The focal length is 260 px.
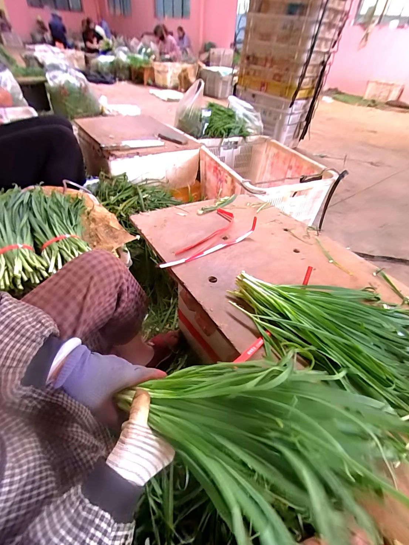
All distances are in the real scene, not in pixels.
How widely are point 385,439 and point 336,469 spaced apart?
0.109 meters

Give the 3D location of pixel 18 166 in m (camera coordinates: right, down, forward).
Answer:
(-0.803, -0.457, 1.111)

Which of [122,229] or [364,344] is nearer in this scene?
[364,344]

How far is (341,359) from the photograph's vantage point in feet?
1.516

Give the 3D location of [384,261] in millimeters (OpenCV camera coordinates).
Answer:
(938, -57, 1341)

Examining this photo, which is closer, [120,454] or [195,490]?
[120,454]

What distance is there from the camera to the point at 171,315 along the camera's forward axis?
1.013m

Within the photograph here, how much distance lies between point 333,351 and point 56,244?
2.036 feet

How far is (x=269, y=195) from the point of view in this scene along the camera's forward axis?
1.096 meters

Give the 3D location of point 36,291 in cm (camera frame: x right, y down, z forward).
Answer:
(-29.0, 3.2, 44.5)

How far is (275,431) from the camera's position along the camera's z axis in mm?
325

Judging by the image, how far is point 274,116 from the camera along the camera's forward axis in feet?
7.939

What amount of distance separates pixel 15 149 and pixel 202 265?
1.046 metres

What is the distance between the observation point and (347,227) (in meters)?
1.647

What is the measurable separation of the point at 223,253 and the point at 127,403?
446 millimetres

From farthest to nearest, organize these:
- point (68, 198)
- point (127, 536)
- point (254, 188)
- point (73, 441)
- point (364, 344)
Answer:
point (254, 188)
point (68, 198)
point (364, 344)
point (73, 441)
point (127, 536)

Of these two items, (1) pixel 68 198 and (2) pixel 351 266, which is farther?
(1) pixel 68 198

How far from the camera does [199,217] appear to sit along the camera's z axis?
880 millimetres

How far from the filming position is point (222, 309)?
56.2 centimetres

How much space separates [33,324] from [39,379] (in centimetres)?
7.6

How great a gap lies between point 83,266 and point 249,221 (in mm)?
557

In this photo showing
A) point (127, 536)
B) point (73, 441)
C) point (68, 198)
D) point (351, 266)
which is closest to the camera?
point (127, 536)

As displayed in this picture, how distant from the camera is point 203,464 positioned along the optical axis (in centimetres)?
30.9
